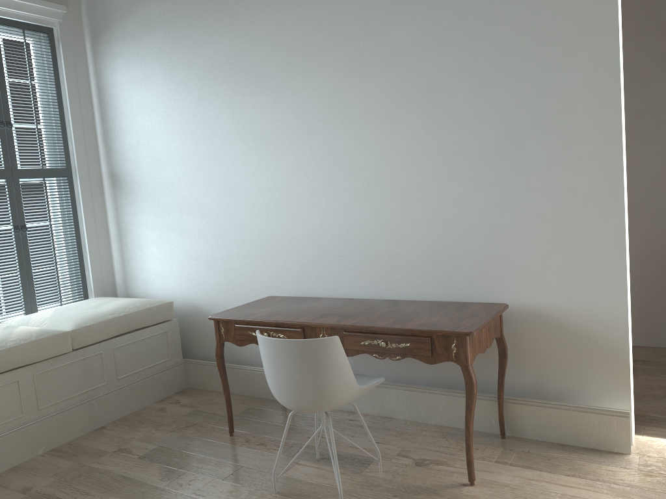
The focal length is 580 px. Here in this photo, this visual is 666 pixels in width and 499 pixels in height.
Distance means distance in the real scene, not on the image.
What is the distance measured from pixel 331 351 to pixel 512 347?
3.58 ft

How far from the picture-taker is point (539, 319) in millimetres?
2756

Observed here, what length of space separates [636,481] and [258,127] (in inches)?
103

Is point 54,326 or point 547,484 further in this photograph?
point 54,326

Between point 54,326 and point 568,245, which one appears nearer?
point 568,245

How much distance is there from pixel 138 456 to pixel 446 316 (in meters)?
1.72

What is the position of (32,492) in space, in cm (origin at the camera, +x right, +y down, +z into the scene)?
(-139, 112, 266)

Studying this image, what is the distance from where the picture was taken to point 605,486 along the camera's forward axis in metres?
2.30

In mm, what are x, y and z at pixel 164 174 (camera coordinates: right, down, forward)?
(-1155, -514, 3947)

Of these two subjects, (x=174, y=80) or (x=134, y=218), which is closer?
(x=174, y=80)

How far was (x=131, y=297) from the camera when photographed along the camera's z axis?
4304 millimetres

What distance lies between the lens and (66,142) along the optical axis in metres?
4.06

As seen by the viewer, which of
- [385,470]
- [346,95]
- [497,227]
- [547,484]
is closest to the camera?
[547,484]

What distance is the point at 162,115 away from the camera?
12.7 ft

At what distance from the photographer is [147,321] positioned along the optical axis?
145 inches

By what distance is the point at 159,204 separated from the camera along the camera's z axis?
13.2 ft

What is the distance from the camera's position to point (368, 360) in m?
3.29

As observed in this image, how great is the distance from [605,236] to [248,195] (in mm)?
2040

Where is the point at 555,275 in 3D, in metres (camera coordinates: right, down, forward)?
(1.04, 0.12, 2.69)

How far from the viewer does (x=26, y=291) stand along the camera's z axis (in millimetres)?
3793

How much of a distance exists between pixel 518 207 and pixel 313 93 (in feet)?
4.28

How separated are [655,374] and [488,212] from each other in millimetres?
1633

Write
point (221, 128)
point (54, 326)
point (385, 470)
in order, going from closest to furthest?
1. point (385, 470)
2. point (54, 326)
3. point (221, 128)
